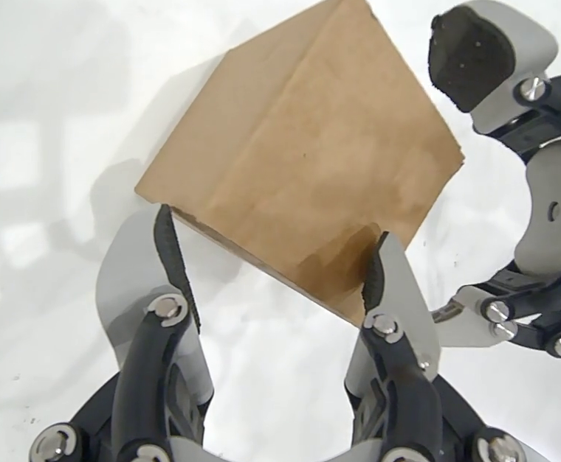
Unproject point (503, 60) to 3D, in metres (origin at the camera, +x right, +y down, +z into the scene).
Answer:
(0.079, -0.061, 0.124)

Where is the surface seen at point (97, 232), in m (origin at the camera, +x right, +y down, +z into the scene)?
(-0.078, 0.001, 0.148)

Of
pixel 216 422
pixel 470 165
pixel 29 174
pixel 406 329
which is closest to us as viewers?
pixel 406 329

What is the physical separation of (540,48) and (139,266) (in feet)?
0.48

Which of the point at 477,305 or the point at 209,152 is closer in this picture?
the point at 209,152

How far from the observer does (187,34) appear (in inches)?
6.03

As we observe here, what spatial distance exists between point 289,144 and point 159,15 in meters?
0.10

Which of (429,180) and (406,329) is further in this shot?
(429,180)

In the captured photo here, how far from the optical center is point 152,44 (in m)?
0.15

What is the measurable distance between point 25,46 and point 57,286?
0.09 metres

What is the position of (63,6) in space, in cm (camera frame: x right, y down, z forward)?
(-8.0, -8.4, 12.7)

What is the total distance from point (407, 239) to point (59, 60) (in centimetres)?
15.0

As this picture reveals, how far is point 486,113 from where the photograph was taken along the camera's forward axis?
0.15 meters

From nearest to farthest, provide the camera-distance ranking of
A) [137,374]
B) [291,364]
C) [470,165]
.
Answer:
1. [137,374]
2. [291,364]
3. [470,165]

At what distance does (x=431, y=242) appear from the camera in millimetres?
284

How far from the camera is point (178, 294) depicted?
0.278ft

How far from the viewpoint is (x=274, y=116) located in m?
0.10

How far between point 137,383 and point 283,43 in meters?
0.10

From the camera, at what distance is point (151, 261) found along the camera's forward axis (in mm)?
89

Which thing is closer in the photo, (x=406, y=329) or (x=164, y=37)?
(x=406, y=329)

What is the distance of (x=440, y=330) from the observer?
0.473 feet

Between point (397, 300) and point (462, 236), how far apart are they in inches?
9.67

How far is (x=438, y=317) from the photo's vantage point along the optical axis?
14.5 centimetres
